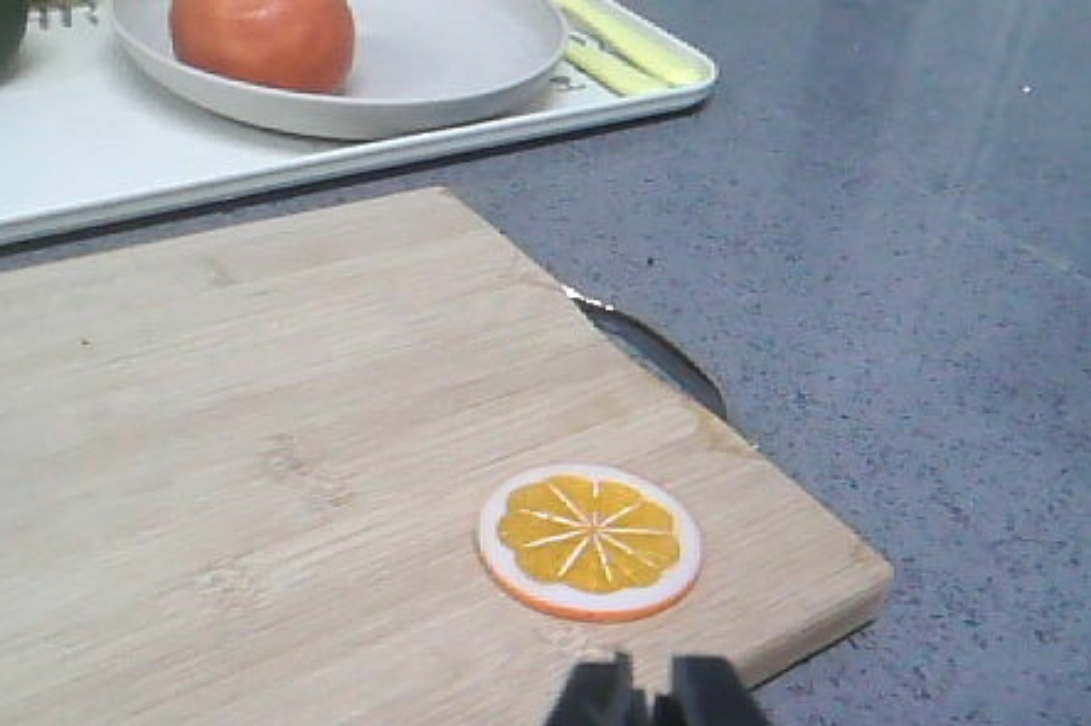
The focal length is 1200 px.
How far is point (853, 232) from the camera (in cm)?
50.2
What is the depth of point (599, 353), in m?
0.381
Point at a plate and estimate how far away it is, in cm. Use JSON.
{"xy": [459, 43], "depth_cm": 59.9}
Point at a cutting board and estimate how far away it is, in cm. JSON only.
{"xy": [200, 673], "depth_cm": 26.7}
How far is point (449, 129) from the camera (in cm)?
49.8
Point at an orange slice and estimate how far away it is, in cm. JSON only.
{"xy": [589, 542], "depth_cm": 30.7}
